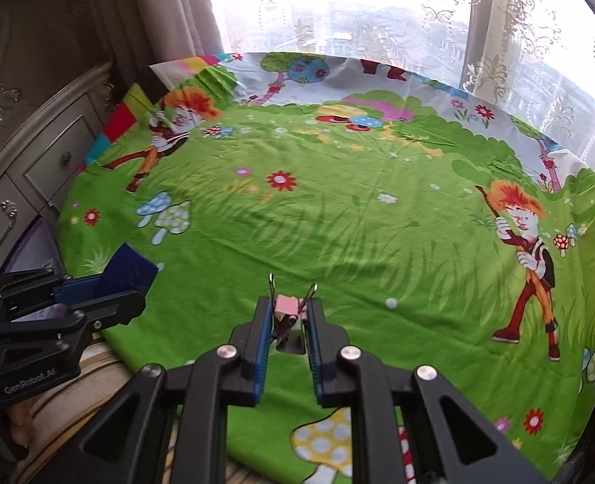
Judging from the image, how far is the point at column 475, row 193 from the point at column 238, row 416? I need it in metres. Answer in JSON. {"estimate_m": 0.359}
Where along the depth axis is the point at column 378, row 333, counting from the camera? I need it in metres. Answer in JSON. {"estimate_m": 0.188}
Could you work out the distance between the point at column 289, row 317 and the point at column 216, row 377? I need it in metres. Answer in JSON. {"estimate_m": 0.052}
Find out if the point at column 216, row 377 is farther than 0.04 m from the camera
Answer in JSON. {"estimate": true}
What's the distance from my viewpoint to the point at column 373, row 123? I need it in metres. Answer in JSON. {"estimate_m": 0.375}
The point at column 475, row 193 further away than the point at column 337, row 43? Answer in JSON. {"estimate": false}
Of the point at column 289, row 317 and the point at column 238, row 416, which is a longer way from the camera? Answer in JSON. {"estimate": "point at column 238, row 416"}
